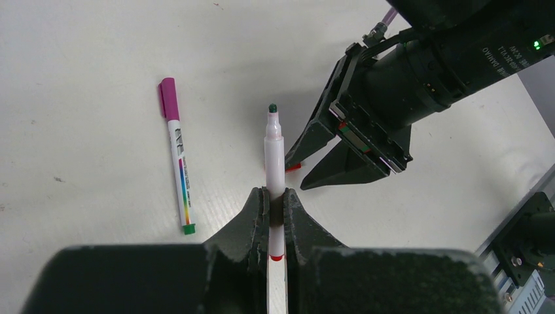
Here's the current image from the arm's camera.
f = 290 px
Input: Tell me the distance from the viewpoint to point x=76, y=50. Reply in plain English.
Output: Relative to the camera, point x=76, y=50 sits at a depth of 0.237 meters.
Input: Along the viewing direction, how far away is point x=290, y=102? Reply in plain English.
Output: The scene depth at point x=290, y=102 is 0.319 meters.
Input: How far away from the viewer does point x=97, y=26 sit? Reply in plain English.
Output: From where the picture was taken, point x=97, y=26 is about 0.249 meters away.
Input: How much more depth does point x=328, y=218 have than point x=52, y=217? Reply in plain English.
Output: In this image, point x=328, y=218 is behind point x=52, y=217 by roughly 0.099 meters.
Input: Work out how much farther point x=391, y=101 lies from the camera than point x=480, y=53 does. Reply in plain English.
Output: Point x=391, y=101 sits deeper in the scene than point x=480, y=53, by 0.044 meters.
